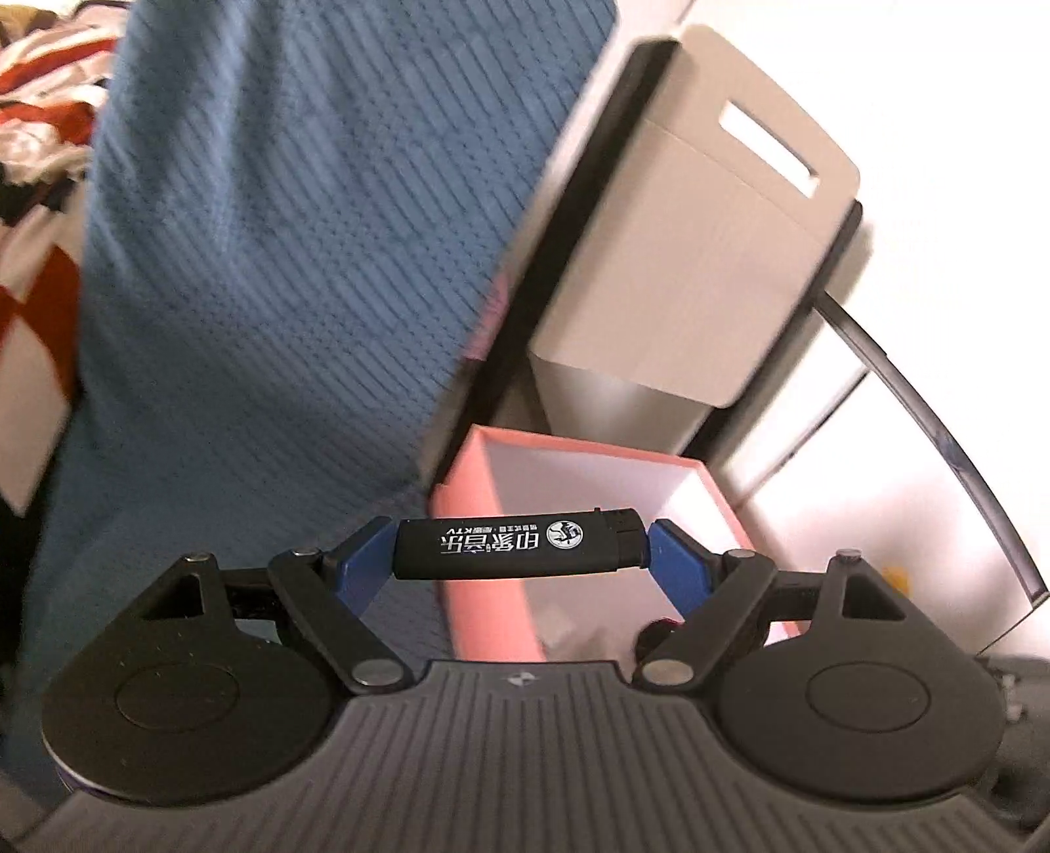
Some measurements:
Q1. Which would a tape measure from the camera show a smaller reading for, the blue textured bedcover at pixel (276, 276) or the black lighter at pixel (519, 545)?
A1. The black lighter

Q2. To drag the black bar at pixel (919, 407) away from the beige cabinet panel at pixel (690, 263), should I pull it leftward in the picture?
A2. No

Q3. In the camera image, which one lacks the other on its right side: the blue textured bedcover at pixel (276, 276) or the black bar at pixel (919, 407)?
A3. The black bar

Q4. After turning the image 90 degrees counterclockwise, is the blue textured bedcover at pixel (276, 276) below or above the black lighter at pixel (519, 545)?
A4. Below

